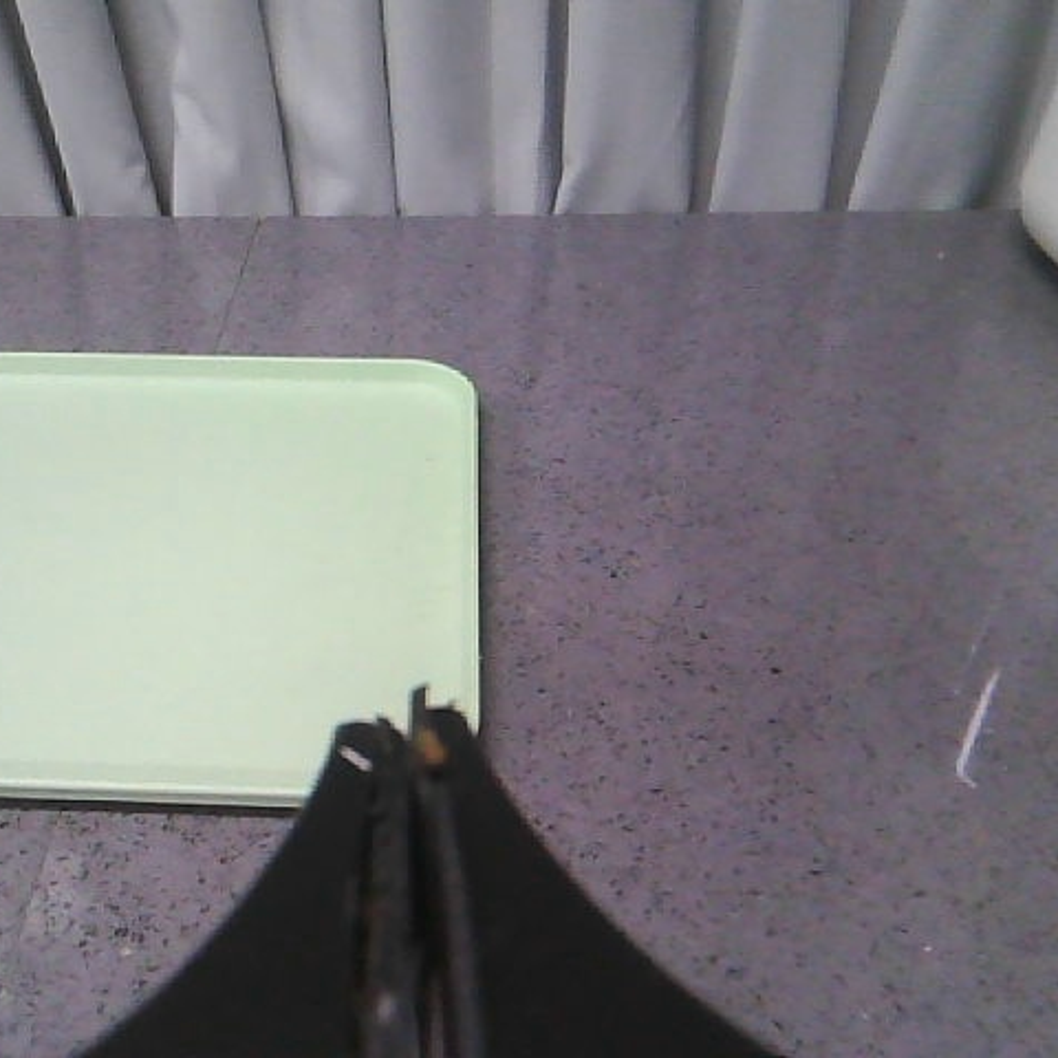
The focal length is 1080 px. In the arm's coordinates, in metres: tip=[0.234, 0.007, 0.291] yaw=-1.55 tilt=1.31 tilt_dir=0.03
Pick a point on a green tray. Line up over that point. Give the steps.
Green tray: at (9, 574)
Where the gripper would land: below the picture
Offset right in the picture ≈ -0.161 m
Offset up in the picture ≈ 0.254 m
Picture right, in the arm's axes = (cos(yaw), sin(yaw)) = (cos(-1.55), sin(-1.55)) = (0.021, -1.000)
Picture up, in the arm's axes = (-sin(yaw), cos(yaw)) = (1.000, 0.021)
Move = offset right × picture right + offset up × picture up = -0.161 × (0.021, -1.000) + 0.254 × (1.000, 0.021) = (0.251, 0.166) m
New position = tip + move = (0.234, 0.007) + (0.251, 0.166) = (0.485, 0.173) m
Distance to move = √(0.251² + 0.166²) = 0.301 m
Lined up before moving (within 0.02 m)? 0.301 ≥ 0.02, so no
